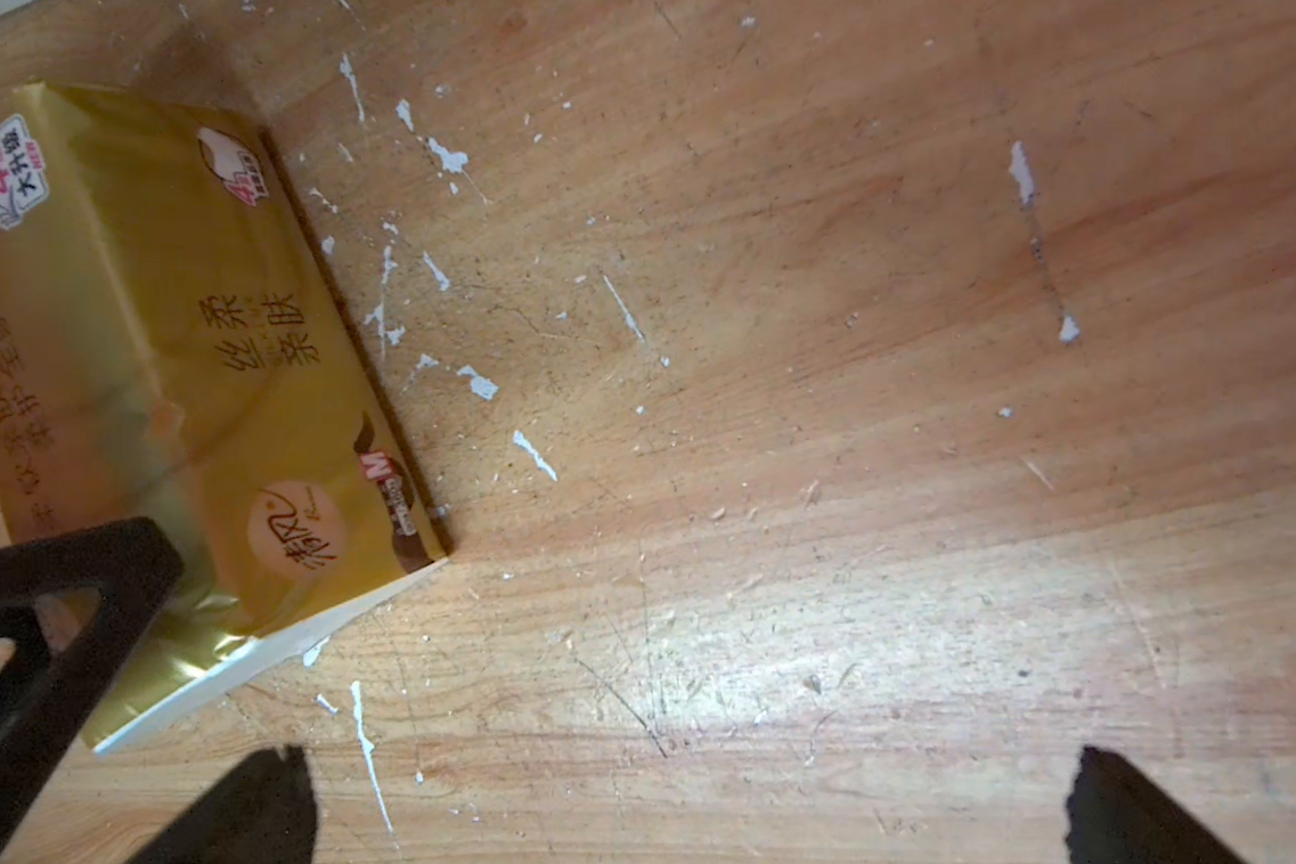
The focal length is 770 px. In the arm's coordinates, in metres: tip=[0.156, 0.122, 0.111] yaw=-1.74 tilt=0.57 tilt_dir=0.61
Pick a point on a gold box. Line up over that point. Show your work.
Gold box: at (164, 372)
Where the gripper would land: (875, 555)
Gap right in the image ≈ -0.171 m
Gap up in the image ≈ 0.041 m
Image right, in the arm's axes = (cos(yaw), sin(yaw)) = (cos(-1.74), sin(-1.74)) = (-0.168, -0.986)
Image up, in the arm's axes = (-sin(yaw), cos(yaw)) = (0.986, -0.168)
Move = gap right · image right + gap up · image up = -0.171 · (-0.168, -0.986) + 0.041 · (0.986, -0.168) = (0.069, 0.162) m
Goal = tip + move = (0.156, 0.122) + (0.069, 0.162) = (0.225, 0.284) m
Distance to move = √(0.069² + 0.162²) = 0.176 m
Already lined up (within 0.02 m)? 0.176 ≥ 0.02, so no
